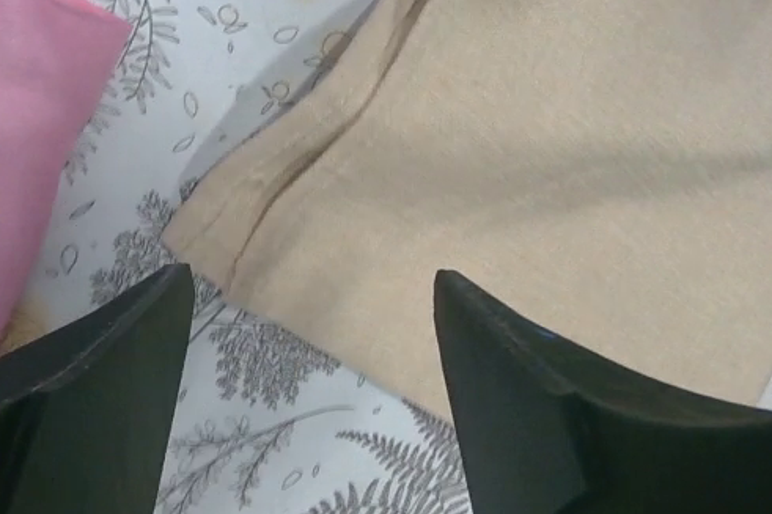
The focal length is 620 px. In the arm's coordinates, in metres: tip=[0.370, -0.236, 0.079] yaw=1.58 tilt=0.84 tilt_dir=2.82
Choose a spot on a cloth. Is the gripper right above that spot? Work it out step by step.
Cloth: at (574, 115)
Going straight down, the gripper lands at: (252, 244)
Offset right in the picture ≈ 0.129 m
Offset up in the picture ≈ 0.045 m
Picture right, in the arm's axes = (cos(yaw), sin(yaw)) = (cos(1.58), sin(1.58)) = (-0.009, 1.000)
Picture up, in the arm's axes = (-sin(yaw), cos(yaw)) = (-1.000, -0.009)
Move = offset right × picture right + offset up × picture up = 0.129 × (-0.009, 1.000) + 0.045 × (-1.000, -0.009) = (-0.046, 0.129) m
Goal = tip + move = (0.370, -0.236) + (-0.046, 0.129) = (0.324, -0.107) m
Distance to move = √((-0.046)² + 0.129²) = 0.137 m
Lined up (within 0.02 m)? 0.137 ≥ 0.02, so no
